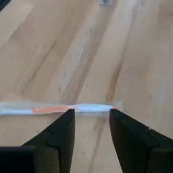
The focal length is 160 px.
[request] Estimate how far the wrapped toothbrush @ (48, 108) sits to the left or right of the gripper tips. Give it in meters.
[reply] I'd say 0.048 m left.
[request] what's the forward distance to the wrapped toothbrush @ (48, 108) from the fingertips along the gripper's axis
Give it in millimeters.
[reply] Something like 87 mm.
